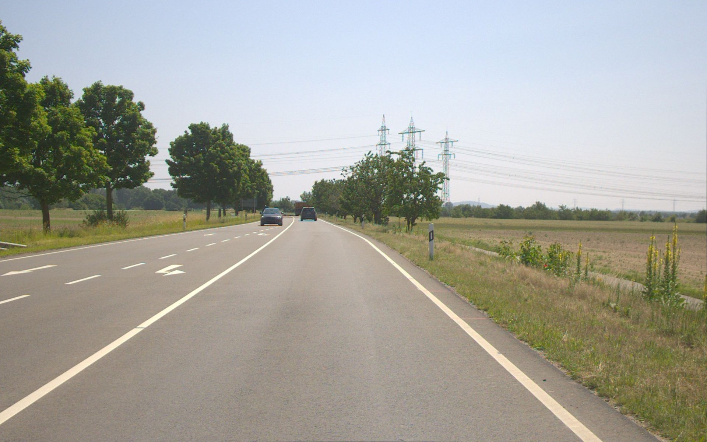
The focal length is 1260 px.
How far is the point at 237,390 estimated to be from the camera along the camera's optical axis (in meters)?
10.3

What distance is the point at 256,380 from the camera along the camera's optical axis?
35.5 ft

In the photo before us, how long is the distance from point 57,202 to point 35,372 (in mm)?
46647

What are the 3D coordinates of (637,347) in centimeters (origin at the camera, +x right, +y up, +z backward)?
(307, -140, -1351)

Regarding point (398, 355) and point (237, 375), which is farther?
point (398, 355)

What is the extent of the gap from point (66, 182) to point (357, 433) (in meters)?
50.0

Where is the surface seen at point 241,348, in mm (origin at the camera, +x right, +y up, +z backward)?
(-1155, -1378, -13313)

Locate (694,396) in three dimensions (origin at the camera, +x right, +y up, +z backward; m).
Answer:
(2.67, -1.39, -9.82)

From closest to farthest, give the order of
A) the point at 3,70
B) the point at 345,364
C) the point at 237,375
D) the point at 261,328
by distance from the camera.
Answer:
the point at 237,375 → the point at 345,364 → the point at 261,328 → the point at 3,70

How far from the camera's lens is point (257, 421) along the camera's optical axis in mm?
8761

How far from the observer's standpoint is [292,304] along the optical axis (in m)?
19.2

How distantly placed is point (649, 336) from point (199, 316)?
602 centimetres

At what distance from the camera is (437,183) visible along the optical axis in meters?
79.9

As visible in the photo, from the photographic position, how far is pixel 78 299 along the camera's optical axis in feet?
66.0

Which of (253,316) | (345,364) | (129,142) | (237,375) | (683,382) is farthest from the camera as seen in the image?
(129,142)

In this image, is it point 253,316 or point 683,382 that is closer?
point 683,382

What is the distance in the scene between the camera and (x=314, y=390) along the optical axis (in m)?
10.2

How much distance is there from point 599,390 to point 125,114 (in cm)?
6370

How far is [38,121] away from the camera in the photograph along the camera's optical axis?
1663 inches

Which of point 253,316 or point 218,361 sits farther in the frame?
point 253,316

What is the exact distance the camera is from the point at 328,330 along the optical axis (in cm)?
1510

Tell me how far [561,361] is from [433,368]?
1.41m

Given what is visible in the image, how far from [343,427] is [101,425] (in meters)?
1.65
